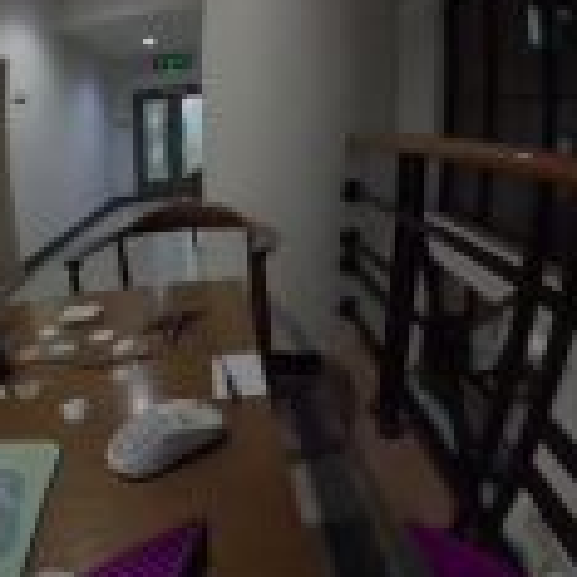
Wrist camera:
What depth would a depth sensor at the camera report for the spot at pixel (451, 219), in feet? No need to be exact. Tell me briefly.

17ft or so.

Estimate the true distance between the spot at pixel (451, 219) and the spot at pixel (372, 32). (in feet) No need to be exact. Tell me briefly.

It's about 14ft.

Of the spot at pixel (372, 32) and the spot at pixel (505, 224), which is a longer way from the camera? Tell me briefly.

The spot at pixel (505, 224) lies farther out.

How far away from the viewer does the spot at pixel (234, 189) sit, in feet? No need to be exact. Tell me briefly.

About 6ft from the camera.

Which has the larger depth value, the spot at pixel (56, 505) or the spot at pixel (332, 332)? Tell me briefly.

My answer is the spot at pixel (332, 332).

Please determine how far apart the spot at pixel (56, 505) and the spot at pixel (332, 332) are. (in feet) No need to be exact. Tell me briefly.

approx 5ft

